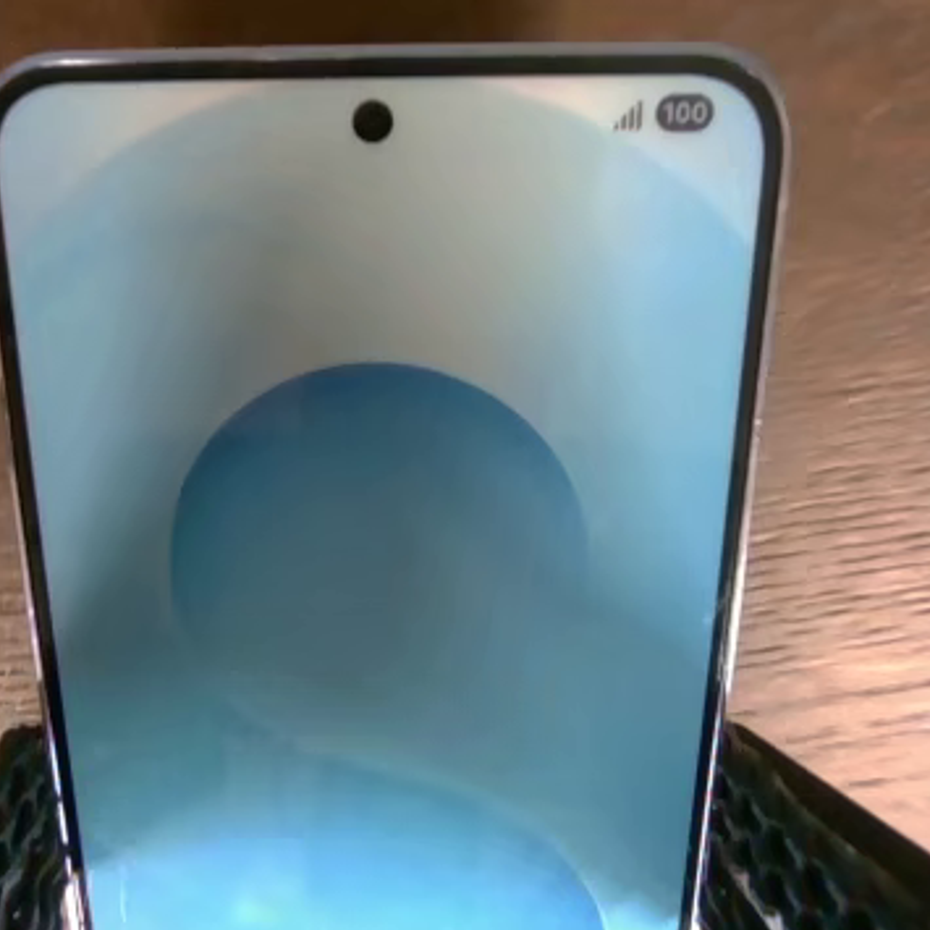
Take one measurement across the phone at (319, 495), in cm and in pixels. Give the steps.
True size ≈ 7.2 cm
Opposite edges: (17, 495), (745, 495)
Apparent size = 745 - 17 = 728 px
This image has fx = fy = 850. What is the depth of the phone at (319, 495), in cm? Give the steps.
Depth = focal length × true size / apparent size = 850 × 7.2 / 728 = 8.4 cm
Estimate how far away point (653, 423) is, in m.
0.08
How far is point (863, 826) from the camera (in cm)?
7.0
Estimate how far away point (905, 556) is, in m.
0.12
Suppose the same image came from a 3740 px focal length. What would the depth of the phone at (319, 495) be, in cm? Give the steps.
Depth = focal length × true size / apparent size = 3740 × 7.2 / 728 = 37.0 cm
